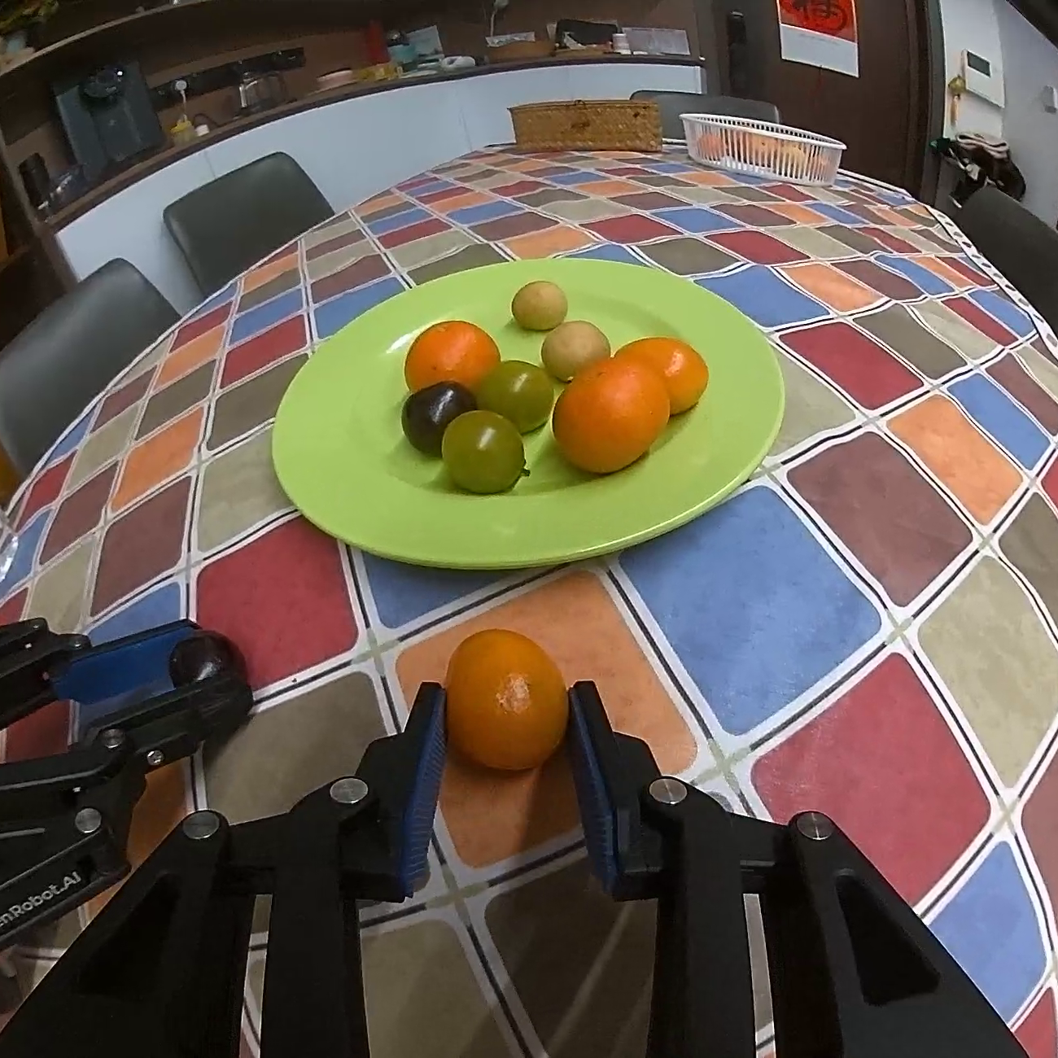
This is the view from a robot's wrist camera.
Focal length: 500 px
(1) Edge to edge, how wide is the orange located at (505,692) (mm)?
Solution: 27 mm
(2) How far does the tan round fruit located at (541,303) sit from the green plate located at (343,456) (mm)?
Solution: 121 mm
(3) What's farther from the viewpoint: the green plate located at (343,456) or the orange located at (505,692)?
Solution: the green plate
